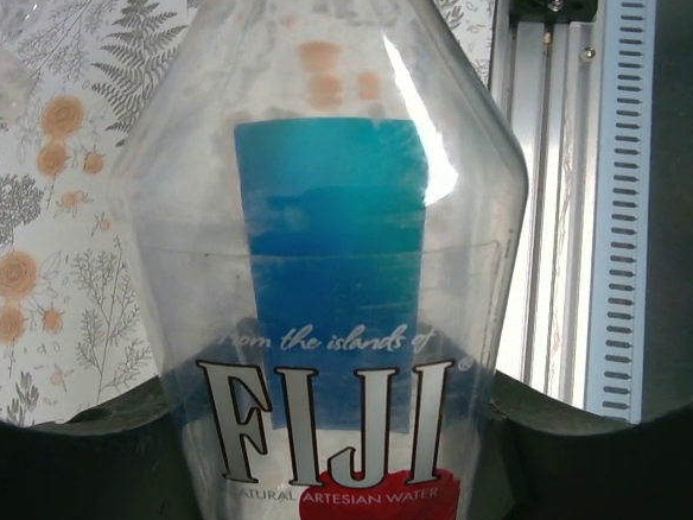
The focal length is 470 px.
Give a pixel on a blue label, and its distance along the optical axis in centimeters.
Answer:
[328, 281], 5.3 centimeters

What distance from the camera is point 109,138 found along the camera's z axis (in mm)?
406

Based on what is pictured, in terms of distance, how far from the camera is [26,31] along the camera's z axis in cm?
43.1

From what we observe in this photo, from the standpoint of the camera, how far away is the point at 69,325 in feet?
1.24

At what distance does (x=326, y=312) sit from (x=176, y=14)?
46.4cm

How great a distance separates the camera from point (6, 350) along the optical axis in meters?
0.38

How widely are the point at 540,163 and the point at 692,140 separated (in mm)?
121

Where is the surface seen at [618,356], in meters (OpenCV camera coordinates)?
(0.205, 0.073, 0.352)

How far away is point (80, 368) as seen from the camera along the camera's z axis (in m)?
0.37

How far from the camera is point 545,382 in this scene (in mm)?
350

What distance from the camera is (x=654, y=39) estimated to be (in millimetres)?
396

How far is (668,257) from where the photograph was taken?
14.29 inches

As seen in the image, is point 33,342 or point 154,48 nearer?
point 33,342

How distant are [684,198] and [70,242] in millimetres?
504

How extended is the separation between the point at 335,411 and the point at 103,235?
392 millimetres

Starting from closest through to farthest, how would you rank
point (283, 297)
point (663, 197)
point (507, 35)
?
1. point (283, 297)
2. point (663, 197)
3. point (507, 35)

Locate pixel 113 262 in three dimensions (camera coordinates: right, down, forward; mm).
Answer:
(-197, 2, 385)

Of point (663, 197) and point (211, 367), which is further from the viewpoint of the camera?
point (663, 197)
